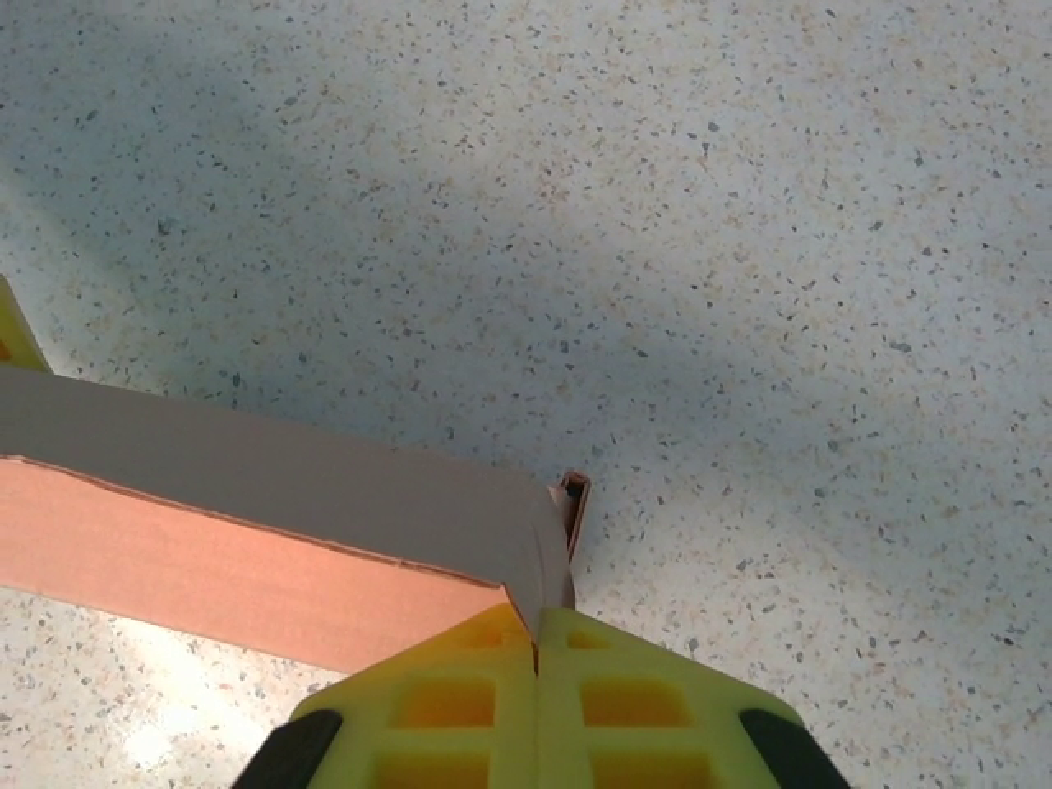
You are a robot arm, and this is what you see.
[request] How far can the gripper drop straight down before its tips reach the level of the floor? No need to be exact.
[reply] 13 cm
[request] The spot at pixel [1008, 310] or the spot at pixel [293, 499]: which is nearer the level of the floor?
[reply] the spot at pixel [1008, 310]
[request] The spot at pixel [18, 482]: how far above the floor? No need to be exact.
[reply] 13 cm
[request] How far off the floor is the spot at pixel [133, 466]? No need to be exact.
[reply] 13 cm
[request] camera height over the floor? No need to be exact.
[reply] 23 cm
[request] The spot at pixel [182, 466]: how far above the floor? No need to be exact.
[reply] 12 cm
